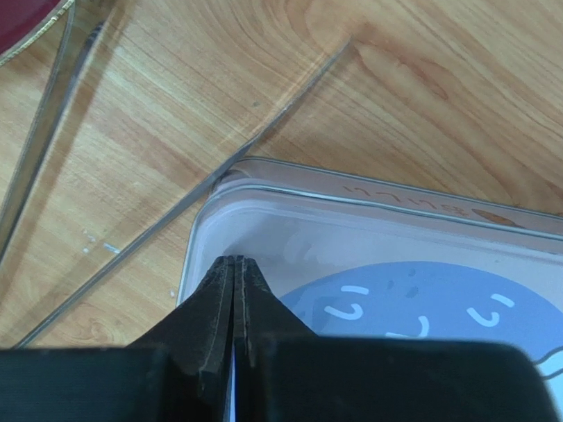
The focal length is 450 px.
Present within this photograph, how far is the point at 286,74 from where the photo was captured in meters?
0.197

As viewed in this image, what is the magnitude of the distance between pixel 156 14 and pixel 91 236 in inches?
4.29

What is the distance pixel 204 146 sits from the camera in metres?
0.205

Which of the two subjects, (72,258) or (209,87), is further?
(72,258)

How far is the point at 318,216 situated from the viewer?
5.81 inches

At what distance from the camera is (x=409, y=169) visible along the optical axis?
214 millimetres

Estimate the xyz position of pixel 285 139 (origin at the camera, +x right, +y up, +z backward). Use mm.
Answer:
(1, 33, -206)

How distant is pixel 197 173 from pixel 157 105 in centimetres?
3.6

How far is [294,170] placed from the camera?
0.635 ft

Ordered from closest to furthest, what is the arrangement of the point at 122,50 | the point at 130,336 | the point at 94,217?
1. the point at 122,50
2. the point at 94,217
3. the point at 130,336

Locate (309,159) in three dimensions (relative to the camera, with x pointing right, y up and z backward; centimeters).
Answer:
(1.2, 2.4, -21.0)

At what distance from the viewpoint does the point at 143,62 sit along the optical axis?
0.192m

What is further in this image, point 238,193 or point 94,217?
point 94,217

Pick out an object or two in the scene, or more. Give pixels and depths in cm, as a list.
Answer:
- rabbit-print tin lid [462,271]: 15.9 cm

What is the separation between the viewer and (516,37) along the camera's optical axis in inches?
7.83

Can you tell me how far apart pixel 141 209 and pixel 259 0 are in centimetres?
10.8

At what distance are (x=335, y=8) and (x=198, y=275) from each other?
0.125 metres

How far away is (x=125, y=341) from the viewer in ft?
0.767
